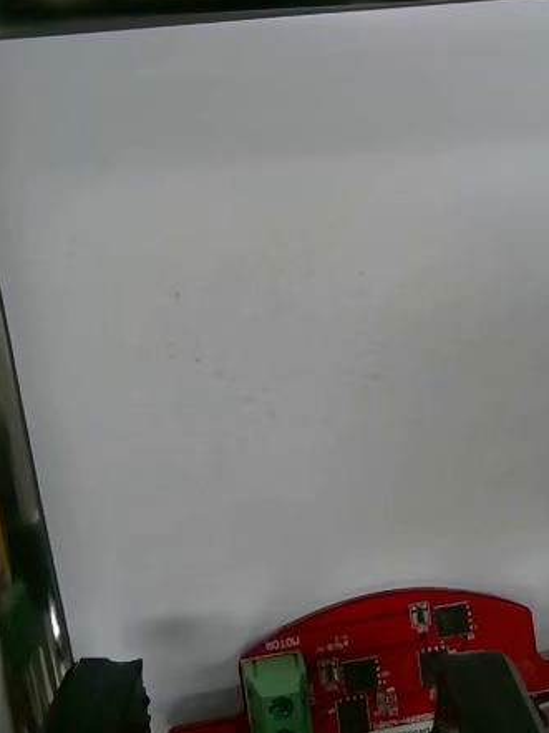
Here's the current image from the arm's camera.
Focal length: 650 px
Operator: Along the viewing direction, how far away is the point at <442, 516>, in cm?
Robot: 11.6 centimeters
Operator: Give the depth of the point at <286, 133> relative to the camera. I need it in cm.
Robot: 10.5 centimeters
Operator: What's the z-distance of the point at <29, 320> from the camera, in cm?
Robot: 10.5 centimeters
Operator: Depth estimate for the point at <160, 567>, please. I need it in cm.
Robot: 11.2 centimeters
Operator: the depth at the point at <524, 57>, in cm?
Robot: 10.6 centimeters
